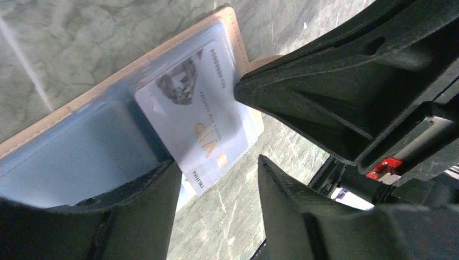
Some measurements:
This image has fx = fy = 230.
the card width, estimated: 53 millimetres.
